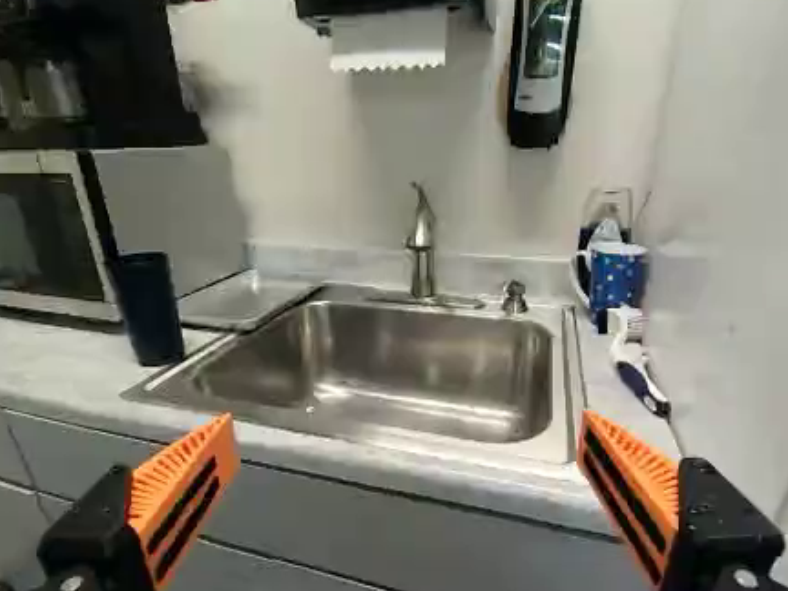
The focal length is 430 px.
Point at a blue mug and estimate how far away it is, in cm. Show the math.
Location: (615, 263)
Edges: (618, 243), (618, 305)
Apparent size = 305 - 243 = 62 px
True size ~ 10.6 cm
Depth = focal length * true size / apparent size = 430 * 10.6 / 62 = 73.5 cm
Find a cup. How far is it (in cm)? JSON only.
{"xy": [141, 276], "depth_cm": 61.6}
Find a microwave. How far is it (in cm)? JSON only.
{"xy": [24, 230], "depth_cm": 74.8}
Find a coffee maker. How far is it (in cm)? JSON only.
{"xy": [84, 61], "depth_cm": 75.8}
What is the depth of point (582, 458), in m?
0.176
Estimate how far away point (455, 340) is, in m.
0.877
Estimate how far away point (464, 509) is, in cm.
45.6
